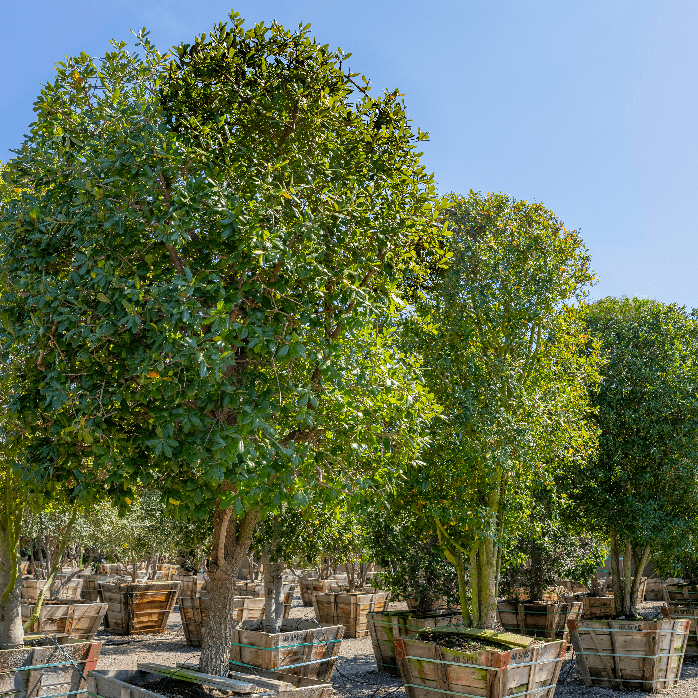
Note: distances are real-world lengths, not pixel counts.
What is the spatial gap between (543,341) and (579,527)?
6584 millimetres

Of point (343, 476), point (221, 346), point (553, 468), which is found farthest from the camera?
point (553, 468)

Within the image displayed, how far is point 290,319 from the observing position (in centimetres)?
696

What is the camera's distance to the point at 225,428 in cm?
598

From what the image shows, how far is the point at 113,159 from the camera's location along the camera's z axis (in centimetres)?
639

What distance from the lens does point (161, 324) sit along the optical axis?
5816mm

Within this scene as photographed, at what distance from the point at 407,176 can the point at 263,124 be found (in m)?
1.99

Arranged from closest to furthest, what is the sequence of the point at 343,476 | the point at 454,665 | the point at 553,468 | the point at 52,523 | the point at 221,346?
the point at 221,346
the point at 343,476
the point at 454,665
the point at 553,468
the point at 52,523

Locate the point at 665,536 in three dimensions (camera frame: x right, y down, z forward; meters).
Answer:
(7.66, 4.54, 14.01)

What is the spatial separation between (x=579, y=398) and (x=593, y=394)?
3357mm

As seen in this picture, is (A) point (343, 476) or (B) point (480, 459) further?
(B) point (480, 459)

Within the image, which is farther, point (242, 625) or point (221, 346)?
point (242, 625)

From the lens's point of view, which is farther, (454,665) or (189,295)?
(454,665)

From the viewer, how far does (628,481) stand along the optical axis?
14906 millimetres

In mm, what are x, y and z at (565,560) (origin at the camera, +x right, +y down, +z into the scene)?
(5889, 5766, 15734)

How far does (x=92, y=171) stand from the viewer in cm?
637

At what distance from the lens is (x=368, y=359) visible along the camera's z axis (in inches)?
284

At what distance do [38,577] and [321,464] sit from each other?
34.6 m

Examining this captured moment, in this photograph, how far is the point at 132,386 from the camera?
272 inches

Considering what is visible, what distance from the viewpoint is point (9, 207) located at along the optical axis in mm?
7246

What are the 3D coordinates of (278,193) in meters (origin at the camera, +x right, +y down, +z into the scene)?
(-0.79, -1.75, 6.48)

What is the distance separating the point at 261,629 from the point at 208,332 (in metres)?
10.1

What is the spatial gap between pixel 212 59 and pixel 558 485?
13034mm
